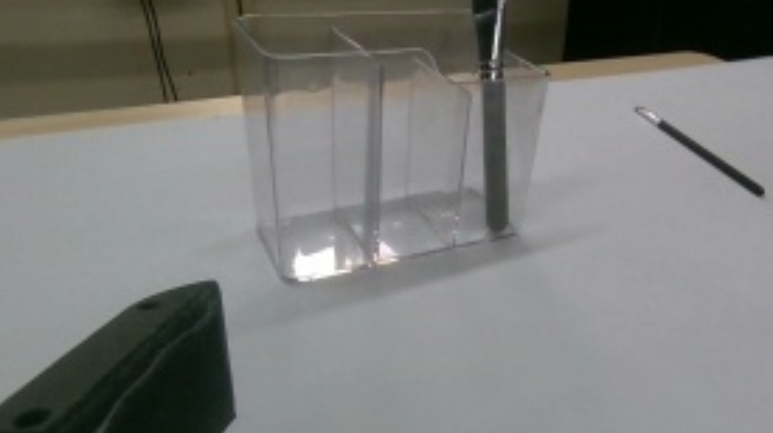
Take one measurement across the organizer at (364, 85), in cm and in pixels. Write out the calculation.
Physical size: about 11.2 cm
Edges: (388, 15), (408, 256)
Size in the image = sqrt((408 - 388)^2 + (256 - 15)^2) = 242 px
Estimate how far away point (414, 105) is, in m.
0.249
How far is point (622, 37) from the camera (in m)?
1.512
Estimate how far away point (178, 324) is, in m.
0.078
